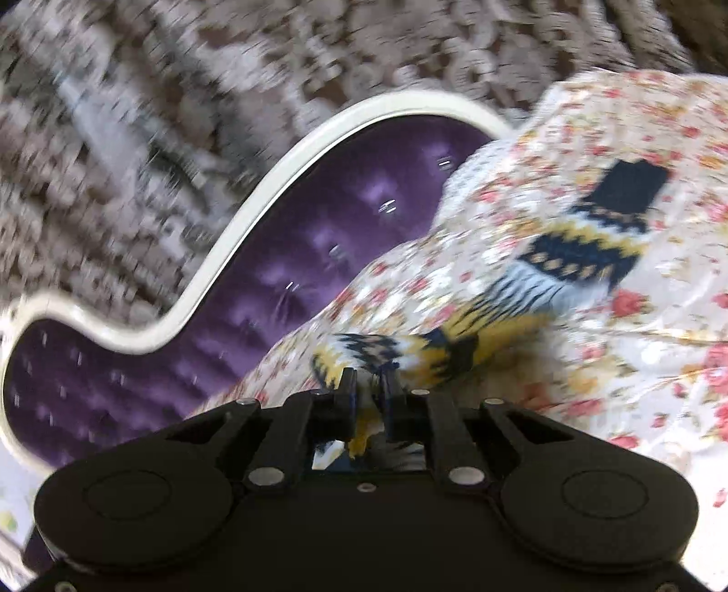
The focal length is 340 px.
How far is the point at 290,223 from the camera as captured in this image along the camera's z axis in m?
0.45

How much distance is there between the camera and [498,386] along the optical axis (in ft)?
0.60

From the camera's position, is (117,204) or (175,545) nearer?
(175,545)

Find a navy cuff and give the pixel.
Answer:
(633, 182)

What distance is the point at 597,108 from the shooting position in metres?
0.30

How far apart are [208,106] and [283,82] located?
0.12 m

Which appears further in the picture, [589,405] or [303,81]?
[303,81]

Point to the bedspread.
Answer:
(660,364)

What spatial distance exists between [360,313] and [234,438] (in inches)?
12.20

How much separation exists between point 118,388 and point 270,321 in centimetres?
40.1

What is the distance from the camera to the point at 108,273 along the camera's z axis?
0.51 m

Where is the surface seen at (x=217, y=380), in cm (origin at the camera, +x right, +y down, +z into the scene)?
(-26.6, 14.5, 54.8)

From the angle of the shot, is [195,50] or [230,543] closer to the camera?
[230,543]

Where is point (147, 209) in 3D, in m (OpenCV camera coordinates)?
(-0.340, -0.137, 0.432)

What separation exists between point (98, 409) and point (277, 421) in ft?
2.46

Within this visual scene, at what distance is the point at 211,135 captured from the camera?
1.473 feet

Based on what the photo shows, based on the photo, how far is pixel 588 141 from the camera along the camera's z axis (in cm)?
28.4

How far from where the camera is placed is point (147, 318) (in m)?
0.56

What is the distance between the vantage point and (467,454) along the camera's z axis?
0.208 feet
